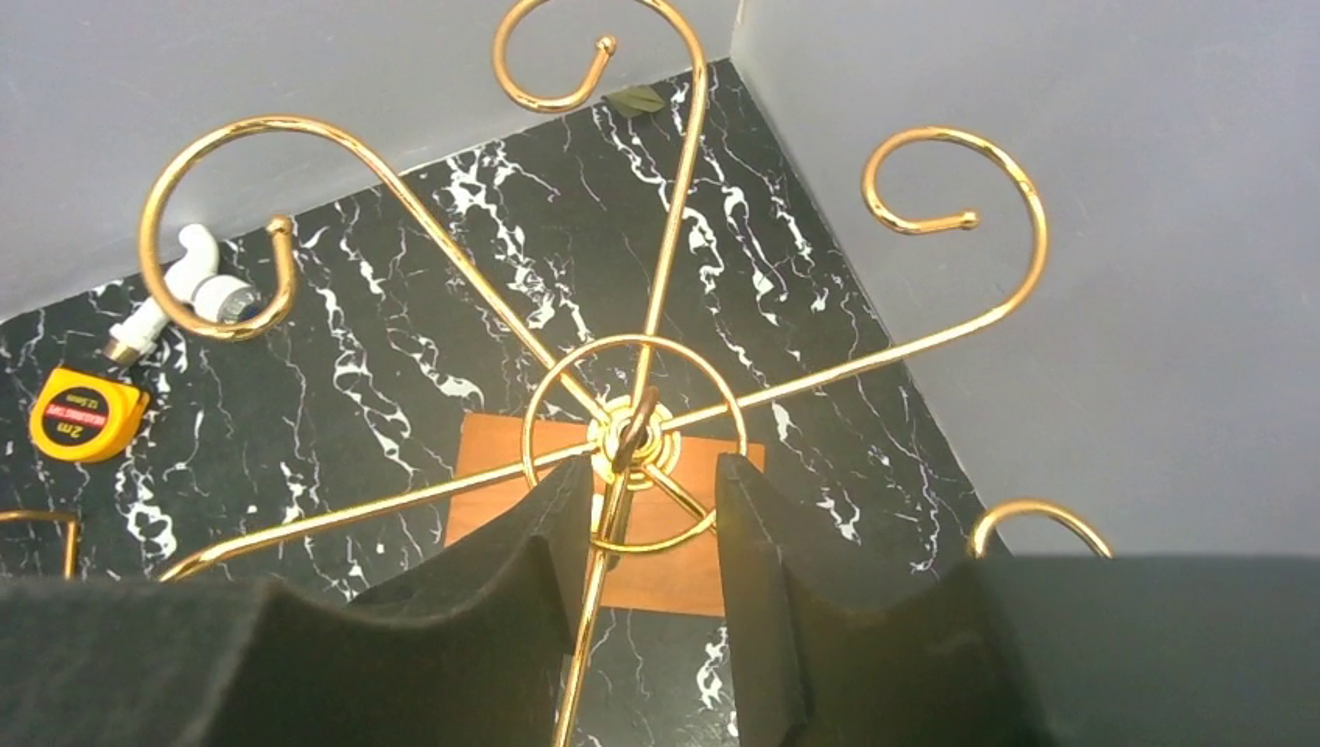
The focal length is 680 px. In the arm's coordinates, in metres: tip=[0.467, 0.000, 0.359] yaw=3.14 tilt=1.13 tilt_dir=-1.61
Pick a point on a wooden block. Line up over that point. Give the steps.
Wooden block: pixel (667, 582)
Going straight down, the gripper lands at: (617, 531)
Offset right in the image ~ 0.033 m
Offset up in the image ~ -0.035 m
Image right, in the arm's axes = (cos(yaw), sin(yaw)) = (cos(3.14), sin(3.14)) = (-1.000, 0.002)
Image up, in the arm's axes = (-sin(yaw), cos(yaw)) = (-0.002, -1.000)
Move = offset right * image right + offset up * image up = 0.033 * (-1.000, 0.002) + (-0.035) * (-0.002, -1.000) = (-0.033, 0.035) m
Goal = tip + move = (0.467, 0.000) + (-0.033, 0.035) = (0.434, 0.035) m
Length of the move = sqrt((-0.033)**2 + 0.035**2) = 0.048 m
Lined up before the move (within 0.02 m)? 0.048 >= 0.02, so no
